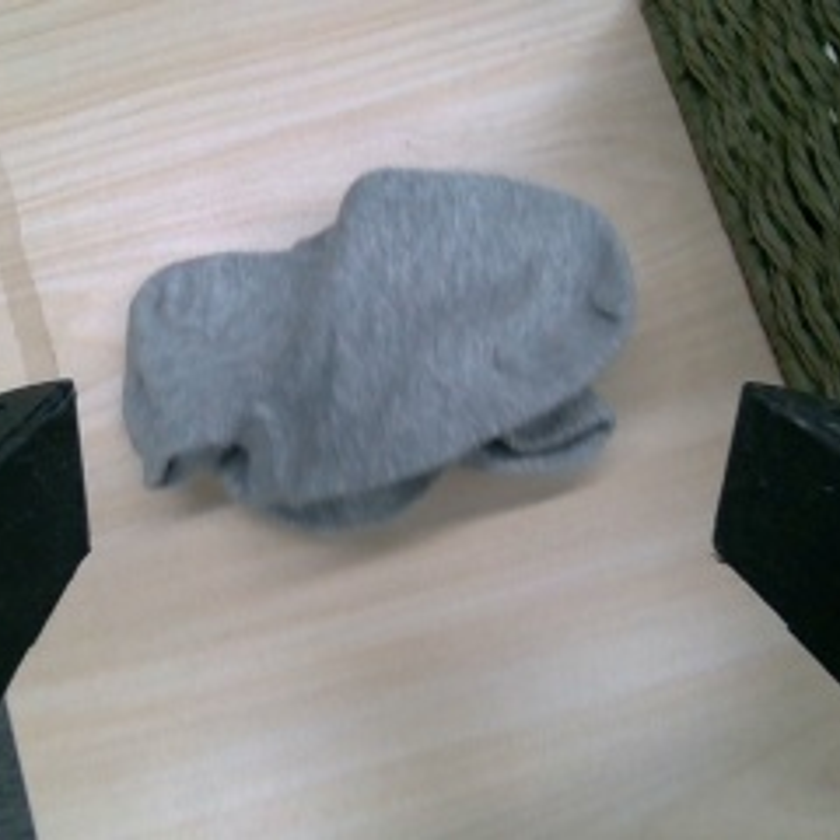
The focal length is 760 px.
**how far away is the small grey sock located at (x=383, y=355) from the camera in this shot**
roughly 20.1 centimeters

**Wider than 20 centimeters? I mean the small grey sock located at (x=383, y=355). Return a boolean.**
false

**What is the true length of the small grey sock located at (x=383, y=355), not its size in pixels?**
roughly 14.1 centimeters

